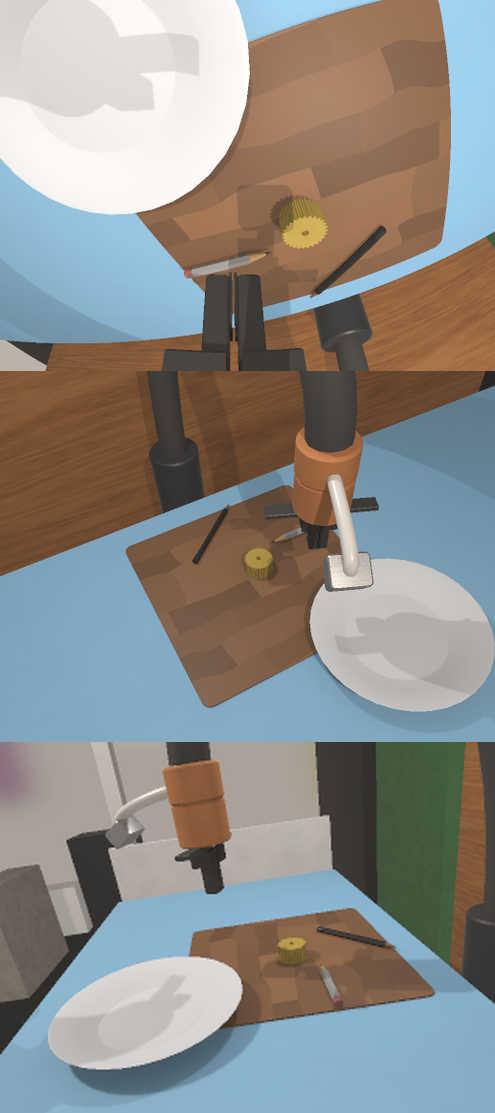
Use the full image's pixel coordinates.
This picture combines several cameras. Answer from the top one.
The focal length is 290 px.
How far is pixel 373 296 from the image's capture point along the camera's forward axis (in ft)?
2.158

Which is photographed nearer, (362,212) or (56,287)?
(362,212)

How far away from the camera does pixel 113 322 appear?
0.393m

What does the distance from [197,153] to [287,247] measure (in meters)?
0.146

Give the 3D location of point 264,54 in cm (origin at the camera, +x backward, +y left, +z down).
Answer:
(-17.9, -1.2, -8.6)

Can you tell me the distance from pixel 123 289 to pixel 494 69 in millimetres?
474

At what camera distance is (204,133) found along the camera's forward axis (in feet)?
0.636

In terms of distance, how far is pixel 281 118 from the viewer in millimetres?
207

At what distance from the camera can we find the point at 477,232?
0.315 metres

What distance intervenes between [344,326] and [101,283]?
1.182 feet

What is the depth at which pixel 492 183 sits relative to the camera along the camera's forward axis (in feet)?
0.870

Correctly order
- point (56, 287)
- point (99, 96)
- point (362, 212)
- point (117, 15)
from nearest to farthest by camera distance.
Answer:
point (117, 15) < point (99, 96) < point (362, 212) < point (56, 287)

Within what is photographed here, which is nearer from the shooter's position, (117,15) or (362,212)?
(117,15)

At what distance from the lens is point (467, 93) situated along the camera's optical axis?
199mm

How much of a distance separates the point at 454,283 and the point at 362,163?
1.962ft

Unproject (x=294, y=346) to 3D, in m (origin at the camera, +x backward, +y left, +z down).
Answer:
(-0.641, -0.116, 0.399)

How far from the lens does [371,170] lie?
240 mm

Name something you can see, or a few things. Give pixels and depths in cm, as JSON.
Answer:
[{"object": "pencil", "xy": [223, 265], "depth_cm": 29.0}, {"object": "gear", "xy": [302, 224], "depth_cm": 24.0}, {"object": "plate", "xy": [108, 69], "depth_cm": 17.3}]
